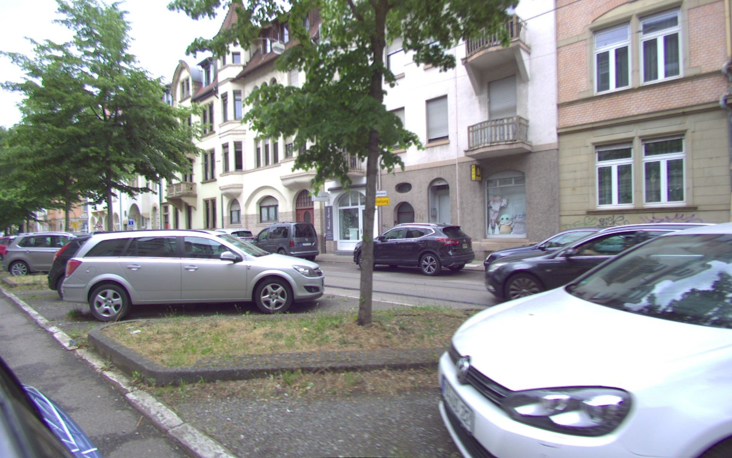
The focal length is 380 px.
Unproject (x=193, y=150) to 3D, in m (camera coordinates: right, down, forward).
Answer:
(-6.01, -2.70, 13.70)

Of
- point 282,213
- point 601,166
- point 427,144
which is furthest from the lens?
point 282,213

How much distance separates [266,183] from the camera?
24.7 meters

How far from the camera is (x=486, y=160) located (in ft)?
48.4

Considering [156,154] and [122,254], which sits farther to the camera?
[156,154]

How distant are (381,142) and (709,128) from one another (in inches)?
450

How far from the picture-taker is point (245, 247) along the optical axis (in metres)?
6.72

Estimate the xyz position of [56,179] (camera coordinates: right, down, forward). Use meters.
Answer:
(-13.43, -2.07, 16.85)

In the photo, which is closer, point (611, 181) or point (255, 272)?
point (255, 272)

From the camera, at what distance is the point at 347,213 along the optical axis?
21.9 metres

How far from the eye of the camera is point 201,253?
6.32 metres

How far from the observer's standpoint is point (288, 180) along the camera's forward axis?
877 inches

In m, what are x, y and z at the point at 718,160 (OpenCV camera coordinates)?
(9.91, -1.81, 10.52)

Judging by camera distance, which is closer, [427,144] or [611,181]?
[427,144]

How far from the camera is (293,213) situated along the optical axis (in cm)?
2302

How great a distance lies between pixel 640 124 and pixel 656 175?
161 centimetres

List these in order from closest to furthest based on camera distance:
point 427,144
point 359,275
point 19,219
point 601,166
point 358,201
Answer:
point 427,144
point 359,275
point 601,166
point 358,201
point 19,219

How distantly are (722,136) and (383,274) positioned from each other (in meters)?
10.1

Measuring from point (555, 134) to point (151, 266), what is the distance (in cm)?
1279

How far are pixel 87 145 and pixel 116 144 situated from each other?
698mm

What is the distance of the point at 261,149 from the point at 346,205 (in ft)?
25.9

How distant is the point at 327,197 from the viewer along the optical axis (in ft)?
67.7

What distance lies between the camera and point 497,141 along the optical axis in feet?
43.2
